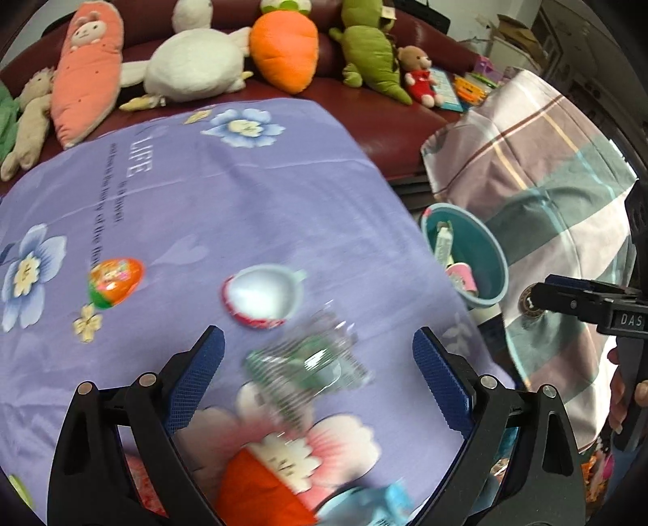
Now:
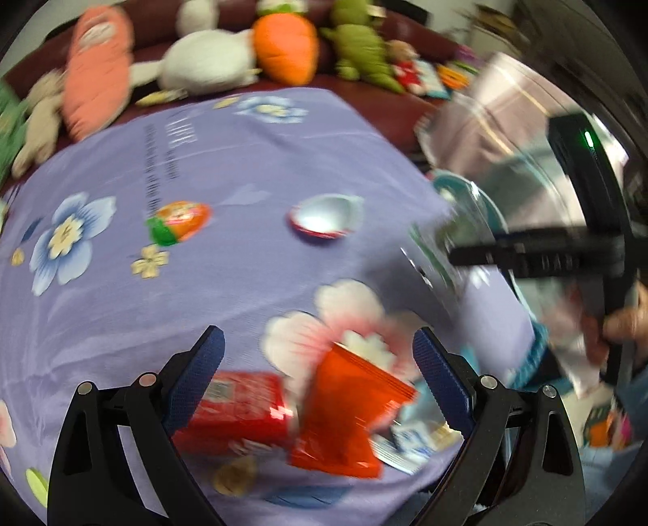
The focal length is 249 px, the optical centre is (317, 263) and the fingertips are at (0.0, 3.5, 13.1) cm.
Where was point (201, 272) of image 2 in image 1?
[128, 346]
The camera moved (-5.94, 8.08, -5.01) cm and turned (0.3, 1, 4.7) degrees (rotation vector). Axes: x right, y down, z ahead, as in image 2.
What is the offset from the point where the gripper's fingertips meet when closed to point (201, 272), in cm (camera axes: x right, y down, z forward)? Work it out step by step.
Same point in image 1: (128, 346)
Lens distortion: too large to triangulate
Estimated depth ≈ 21.6 cm
Right of the camera ≈ -10.8 cm
Down from the camera ≈ 0.9 cm
Offset = (right, down, depth) - fingertips = (-10.8, 0.9, 21.6) - (0.0, 3.5, 13.1) = (-10.8, -2.6, 8.5) cm
Between the fingers? no
